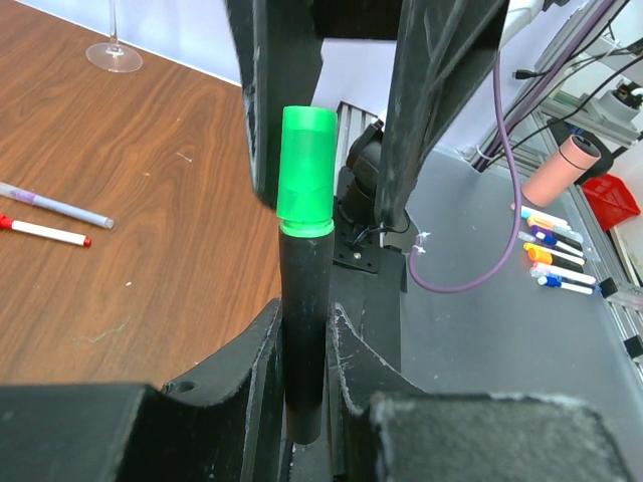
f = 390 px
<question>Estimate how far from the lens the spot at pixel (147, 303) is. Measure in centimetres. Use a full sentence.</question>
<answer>Relative to the camera, the spot at pixel (147, 303) sits at a depth of 39.9 centimeters.</answer>
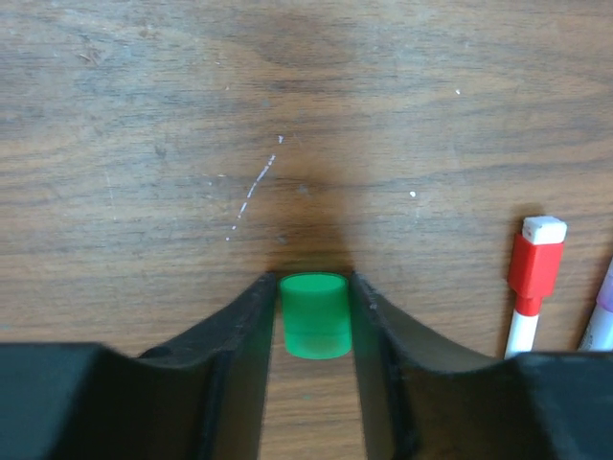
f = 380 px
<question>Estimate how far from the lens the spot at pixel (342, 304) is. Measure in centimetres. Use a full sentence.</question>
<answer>Relative to the camera, the spot at pixel (342, 304) sits at a depth of 14.4 centimeters.</answer>
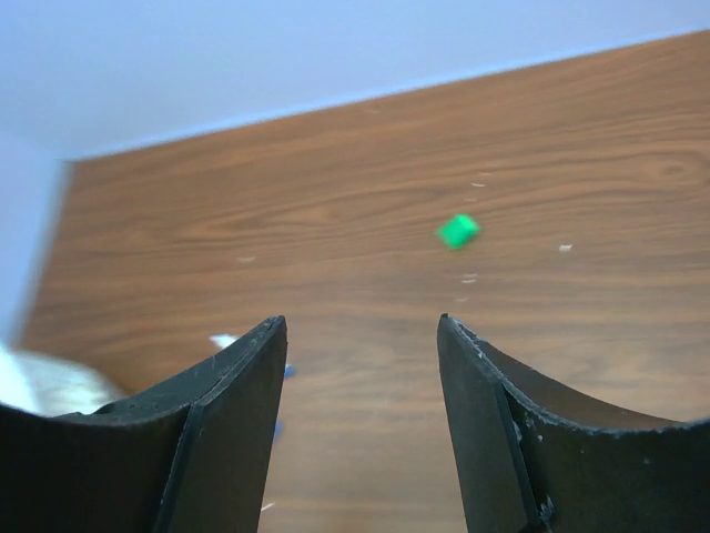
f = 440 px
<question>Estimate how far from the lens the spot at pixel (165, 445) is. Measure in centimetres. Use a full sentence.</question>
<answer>Relative to the camera, the spot at pixel (165, 445) sits at a depth of 6.0 centimeters.</answer>
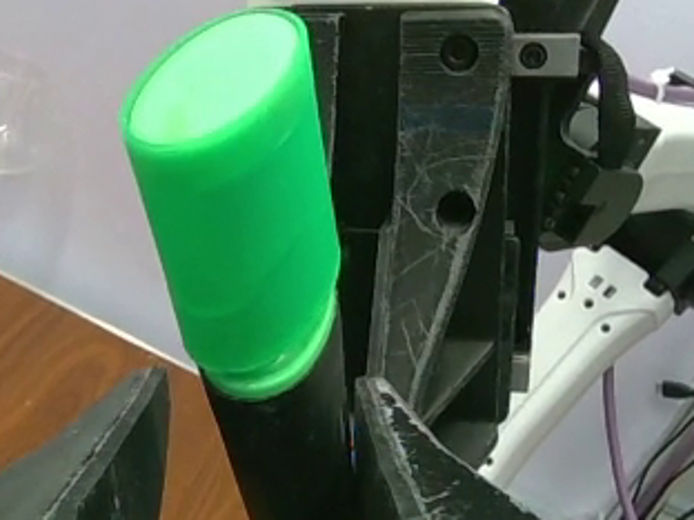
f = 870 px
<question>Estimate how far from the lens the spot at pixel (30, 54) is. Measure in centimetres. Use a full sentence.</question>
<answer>Relative to the camera, the spot at pixel (30, 54) sits at a depth of 80.7 centimeters.</answer>
